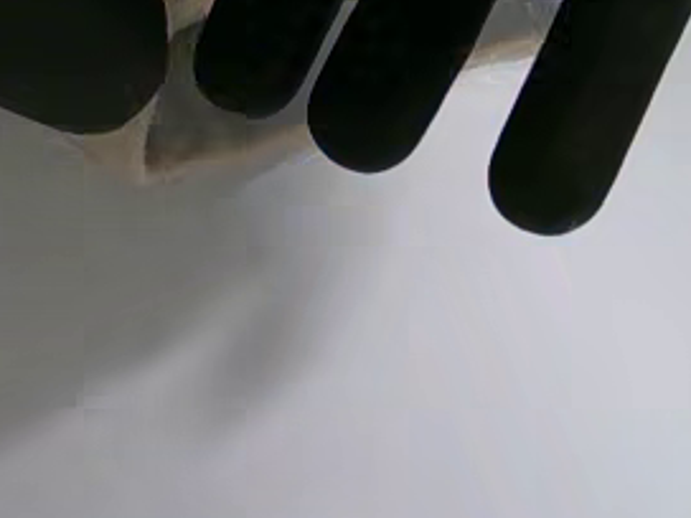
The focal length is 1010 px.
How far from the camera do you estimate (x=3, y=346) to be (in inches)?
6.21

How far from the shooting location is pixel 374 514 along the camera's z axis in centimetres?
19.4

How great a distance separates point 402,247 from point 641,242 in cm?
11.6

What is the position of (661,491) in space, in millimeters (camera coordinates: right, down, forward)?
(79, 58, 265)

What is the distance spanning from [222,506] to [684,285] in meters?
0.20

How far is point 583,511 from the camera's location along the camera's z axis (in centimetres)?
23.8

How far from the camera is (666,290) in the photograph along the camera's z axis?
310mm

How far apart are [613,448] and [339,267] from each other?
91mm

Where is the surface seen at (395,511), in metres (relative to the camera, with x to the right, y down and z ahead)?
(0.009, 0.048, 0.198)

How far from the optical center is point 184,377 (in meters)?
0.18

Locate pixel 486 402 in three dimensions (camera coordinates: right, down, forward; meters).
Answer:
(0.030, 0.031, 0.226)

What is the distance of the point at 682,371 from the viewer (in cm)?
29.5

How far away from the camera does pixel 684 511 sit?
0.27 meters

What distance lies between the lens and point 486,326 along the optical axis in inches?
9.23

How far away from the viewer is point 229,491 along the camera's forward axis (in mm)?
174

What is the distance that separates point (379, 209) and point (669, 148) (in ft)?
0.61

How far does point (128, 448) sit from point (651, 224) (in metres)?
0.21
